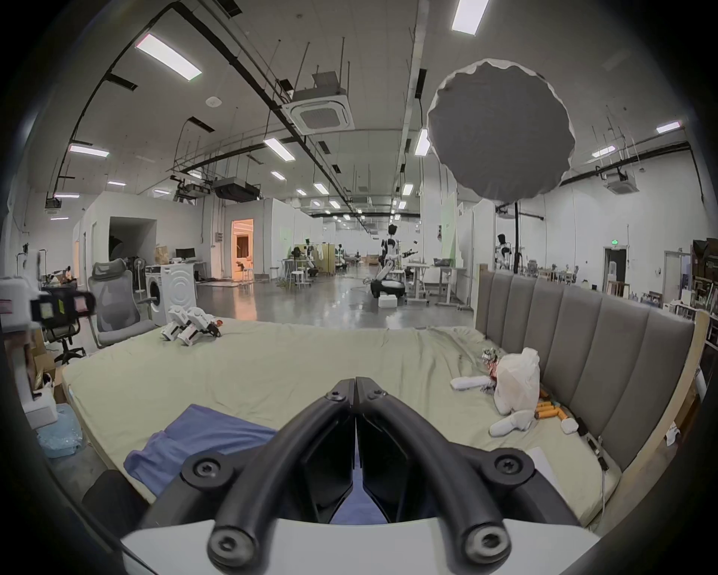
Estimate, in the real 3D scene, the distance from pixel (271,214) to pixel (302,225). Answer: About 1.5 m, straight-line.
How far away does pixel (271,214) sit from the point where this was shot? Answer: Looks like 7.0 m.
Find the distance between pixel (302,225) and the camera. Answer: 8.2 m from the camera.
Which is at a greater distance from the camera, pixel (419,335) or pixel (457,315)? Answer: That's pixel (457,315).
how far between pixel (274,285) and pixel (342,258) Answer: Somewhere around 2.8 m.
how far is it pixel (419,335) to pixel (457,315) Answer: Roughly 2.4 m.
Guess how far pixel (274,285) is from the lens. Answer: Its depth is about 6.2 m.
